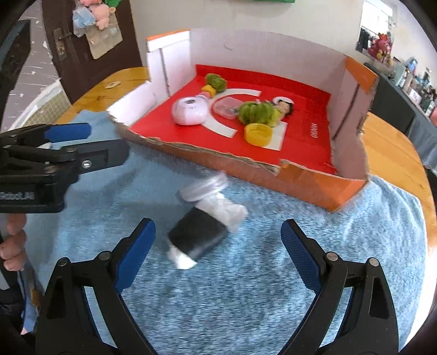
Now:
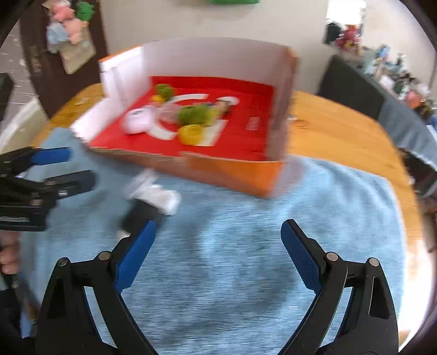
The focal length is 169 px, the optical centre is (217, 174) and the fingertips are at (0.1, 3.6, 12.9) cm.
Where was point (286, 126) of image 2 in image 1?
[361, 142]
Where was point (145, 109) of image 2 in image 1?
[198, 98]
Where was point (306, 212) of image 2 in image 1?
[365, 227]
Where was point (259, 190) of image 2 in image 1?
[335, 204]
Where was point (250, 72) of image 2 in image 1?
[306, 75]
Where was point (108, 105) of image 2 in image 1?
[151, 90]
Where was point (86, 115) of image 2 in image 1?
[124, 98]
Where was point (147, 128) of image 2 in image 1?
[204, 121]
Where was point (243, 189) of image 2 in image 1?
[315, 201]
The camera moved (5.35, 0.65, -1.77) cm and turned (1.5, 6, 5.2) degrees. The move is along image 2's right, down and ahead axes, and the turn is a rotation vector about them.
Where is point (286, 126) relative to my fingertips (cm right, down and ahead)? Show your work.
Same point in image 1: (361, 142)
Lens distortion: too large to triangulate
Depth ≈ 15.2 cm
Right of the camera ≈ 6.9 cm
Down from the camera ≈ -4.7 cm
From the fingertips = (right, down, depth) − fingertips = (6.9, -4.7, 15.2) − (0.1, 3.6, 12.9) = (6.8, -8.3, 2.3) cm
Would closing now pinch that exact spot? no
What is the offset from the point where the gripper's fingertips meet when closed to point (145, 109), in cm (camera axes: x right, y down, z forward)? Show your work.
Same point in image 1: (198, 98)
Lens distortion: too large to triangulate
Depth ≈ 21.4 cm
Right of the camera ≈ -10.2 cm
Down from the camera ≈ -9.4 cm
From the fingertips = (right, down, depth) − fingertips = (-10.2, -9.4, 21.4) − (0.1, 3.6, 12.9) = (-10.3, -13.0, 8.5) cm
Would closing now pinch that exact spot? no
